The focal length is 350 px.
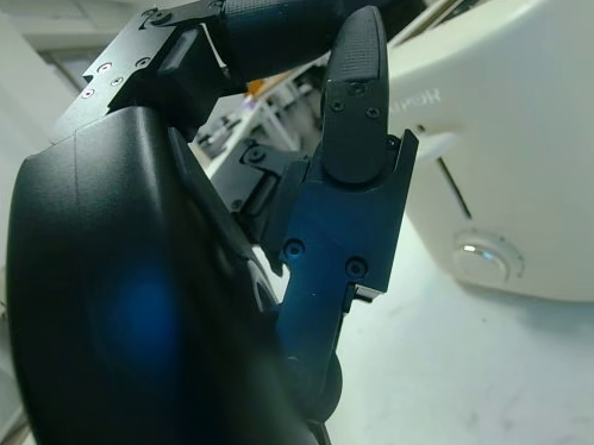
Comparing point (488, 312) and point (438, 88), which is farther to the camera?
point (488, 312)

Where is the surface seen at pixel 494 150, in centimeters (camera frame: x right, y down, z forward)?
(9.3, -3.4, 17.0)

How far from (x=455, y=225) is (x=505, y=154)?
2.36 inches

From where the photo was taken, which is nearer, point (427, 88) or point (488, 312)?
point (427, 88)

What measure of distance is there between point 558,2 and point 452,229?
4.84 inches

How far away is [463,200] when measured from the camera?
200mm

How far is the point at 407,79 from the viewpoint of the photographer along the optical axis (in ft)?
0.567

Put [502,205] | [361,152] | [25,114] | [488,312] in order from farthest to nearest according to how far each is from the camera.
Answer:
[25,114] → [488,312] → [502,205] → [361,152]

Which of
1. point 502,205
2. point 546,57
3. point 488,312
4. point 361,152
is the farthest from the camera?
point 488,312

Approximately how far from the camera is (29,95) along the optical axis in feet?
5.607

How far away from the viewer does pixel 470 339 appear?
0.233m

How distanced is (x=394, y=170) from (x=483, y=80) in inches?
4.17

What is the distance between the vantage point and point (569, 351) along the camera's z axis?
0.195 m

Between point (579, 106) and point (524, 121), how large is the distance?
2.0 cm

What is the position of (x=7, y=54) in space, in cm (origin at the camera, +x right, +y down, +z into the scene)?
(-150.7, -87.6, 170.6)

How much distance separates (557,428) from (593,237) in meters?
0.091

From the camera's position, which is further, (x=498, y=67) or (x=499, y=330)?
(x=499, y=330)

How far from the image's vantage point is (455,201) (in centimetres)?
20.5

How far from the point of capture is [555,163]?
161 mm

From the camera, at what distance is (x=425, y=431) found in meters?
0.208

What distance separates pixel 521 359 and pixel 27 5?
115.31 inches

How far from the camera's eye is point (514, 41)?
0.142 metres

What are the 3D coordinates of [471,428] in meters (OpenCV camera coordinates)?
(0.091, 0.108, 0.195)
